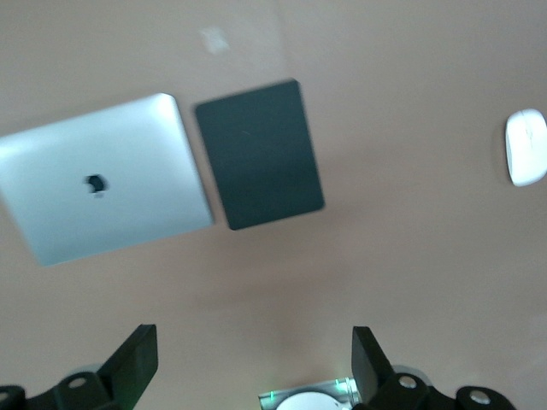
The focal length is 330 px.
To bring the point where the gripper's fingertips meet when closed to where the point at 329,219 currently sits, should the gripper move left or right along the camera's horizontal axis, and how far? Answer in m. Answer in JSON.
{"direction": "right", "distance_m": 0.098}

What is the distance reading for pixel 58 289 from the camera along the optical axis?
1.886 ft

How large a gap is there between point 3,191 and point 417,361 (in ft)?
2.581

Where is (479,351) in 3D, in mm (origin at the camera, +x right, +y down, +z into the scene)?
(400, 281, 645)

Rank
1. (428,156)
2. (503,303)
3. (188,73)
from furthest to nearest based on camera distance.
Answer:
(503,303) > (428,156) > (188,73)

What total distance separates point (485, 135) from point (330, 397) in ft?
1.820

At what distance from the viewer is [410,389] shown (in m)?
0.100

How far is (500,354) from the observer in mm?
648

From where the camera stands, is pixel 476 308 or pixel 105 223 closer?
pixel 105 223

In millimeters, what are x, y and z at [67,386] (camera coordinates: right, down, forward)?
(-65, 56, 102)

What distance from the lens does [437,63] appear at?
0.480 metres

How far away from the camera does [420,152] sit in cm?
52.0

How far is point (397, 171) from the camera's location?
0.528 m

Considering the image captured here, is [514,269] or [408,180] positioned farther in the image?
[514,269]

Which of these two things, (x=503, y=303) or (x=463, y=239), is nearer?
(x=463, y=239)

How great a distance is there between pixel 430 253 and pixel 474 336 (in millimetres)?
211

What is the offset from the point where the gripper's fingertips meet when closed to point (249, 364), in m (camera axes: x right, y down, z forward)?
(-0.040, 0.239, 0.473)

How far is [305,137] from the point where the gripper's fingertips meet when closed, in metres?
0.386

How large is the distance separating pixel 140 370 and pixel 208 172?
1.338ft

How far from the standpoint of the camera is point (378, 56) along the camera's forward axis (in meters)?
0.475

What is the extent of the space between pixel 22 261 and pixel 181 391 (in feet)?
1.241

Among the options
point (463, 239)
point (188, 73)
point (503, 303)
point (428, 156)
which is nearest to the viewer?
point (188, 73)

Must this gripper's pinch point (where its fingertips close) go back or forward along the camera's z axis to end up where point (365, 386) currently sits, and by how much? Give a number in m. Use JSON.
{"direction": "back", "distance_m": 0.039}

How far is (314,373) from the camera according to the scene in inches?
25.58

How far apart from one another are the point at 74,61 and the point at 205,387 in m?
0.612

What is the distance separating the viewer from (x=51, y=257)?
549 millimetres

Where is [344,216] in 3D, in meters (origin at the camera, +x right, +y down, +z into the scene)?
(0.114, 0.013, 0.549)
